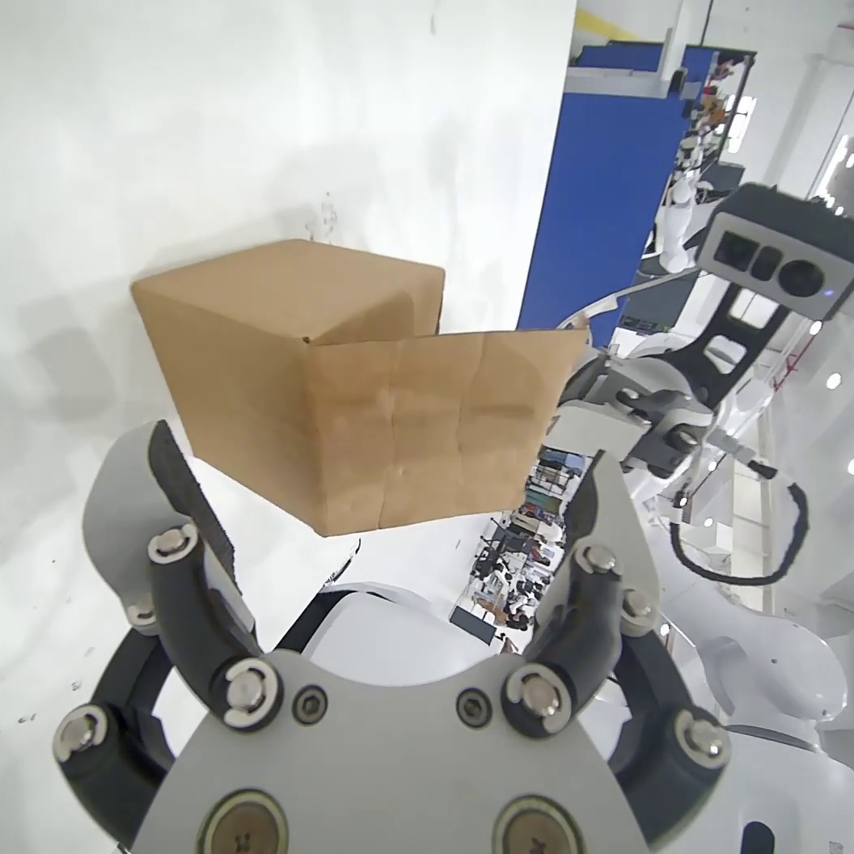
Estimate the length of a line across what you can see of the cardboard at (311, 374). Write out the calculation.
Physical span ≈ 15.1 cm
Edges: (135, 304), (533, 462)
Apparent span = √((533 - 135)² + (462 - 304)²) = 428 px
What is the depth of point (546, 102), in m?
0.37
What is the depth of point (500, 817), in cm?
4.8
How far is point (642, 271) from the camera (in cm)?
206.8
